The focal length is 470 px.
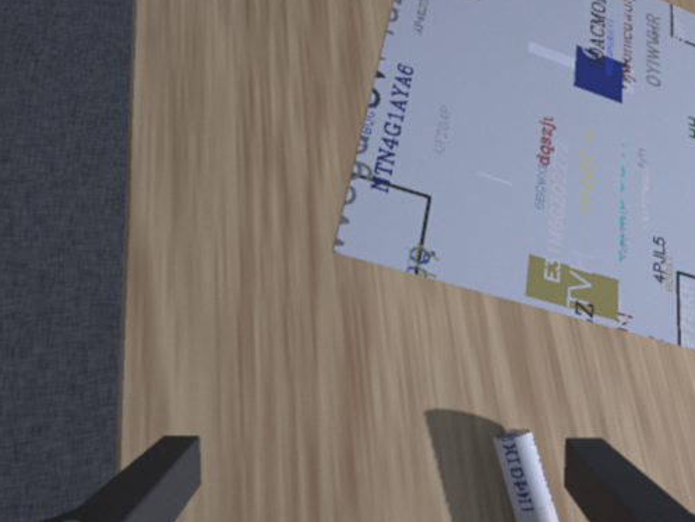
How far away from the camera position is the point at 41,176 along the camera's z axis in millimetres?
913

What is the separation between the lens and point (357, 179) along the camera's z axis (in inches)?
7.80

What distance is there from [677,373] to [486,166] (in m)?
0.126

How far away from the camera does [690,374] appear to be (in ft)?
0.663

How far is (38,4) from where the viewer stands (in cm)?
101.0

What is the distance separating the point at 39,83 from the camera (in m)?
0.963

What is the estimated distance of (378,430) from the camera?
6.74 inches

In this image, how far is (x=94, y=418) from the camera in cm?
81.7

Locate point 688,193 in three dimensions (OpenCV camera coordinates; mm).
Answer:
(177, -35, 232)

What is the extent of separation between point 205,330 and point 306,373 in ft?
0.128

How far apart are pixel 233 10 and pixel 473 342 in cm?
17.7

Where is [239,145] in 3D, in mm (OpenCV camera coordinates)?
(-43, -46, 193)

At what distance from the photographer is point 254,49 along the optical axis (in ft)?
0.678
